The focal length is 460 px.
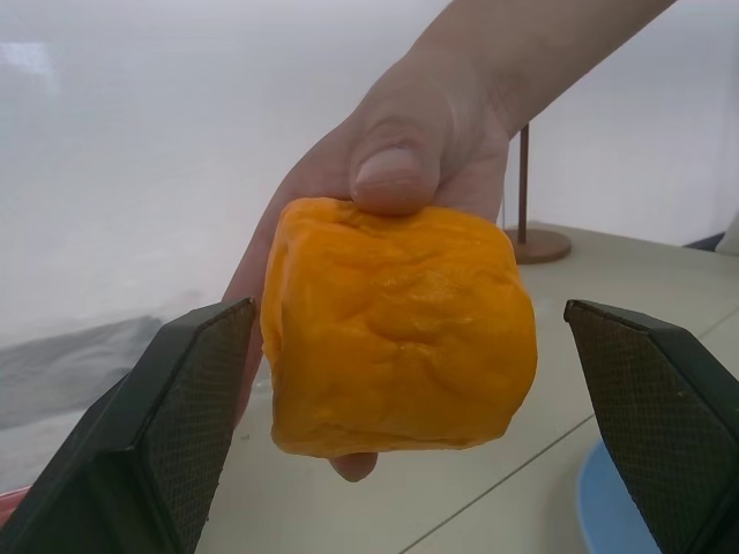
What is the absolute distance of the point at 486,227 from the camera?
0.339ft

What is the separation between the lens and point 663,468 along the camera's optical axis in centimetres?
7.2

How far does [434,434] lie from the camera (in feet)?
0.290

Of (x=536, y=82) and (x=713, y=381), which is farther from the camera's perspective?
(x=536, y=82)

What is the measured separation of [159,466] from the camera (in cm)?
6.1

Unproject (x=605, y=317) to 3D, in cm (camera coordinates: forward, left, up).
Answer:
(9.1, -4.8, -0.8)

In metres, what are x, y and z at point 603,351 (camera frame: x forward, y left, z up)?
(0.092, -0.047, -0.015)

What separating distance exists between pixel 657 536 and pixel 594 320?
40 mm

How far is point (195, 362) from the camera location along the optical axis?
7.2 centimetres

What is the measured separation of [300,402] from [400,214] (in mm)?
46

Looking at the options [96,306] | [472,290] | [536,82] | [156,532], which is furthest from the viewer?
[96,306]

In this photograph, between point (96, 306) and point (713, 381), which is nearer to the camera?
point (713, 381)

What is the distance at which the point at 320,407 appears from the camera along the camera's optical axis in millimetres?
85

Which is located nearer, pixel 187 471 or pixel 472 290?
pixel 187 471

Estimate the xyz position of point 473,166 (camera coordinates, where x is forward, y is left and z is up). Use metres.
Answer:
(0.153, -0.035, 0.038)

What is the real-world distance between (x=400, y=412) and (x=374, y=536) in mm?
206

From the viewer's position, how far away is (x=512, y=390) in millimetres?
86

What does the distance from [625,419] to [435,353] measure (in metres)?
0.037

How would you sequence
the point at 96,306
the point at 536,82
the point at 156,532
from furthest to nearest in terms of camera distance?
the point at 96,306 → the point at 536,82 → the point at 156,532

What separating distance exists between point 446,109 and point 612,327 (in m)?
0.076

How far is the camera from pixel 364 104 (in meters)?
0.133

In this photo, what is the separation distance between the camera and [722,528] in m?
0.061
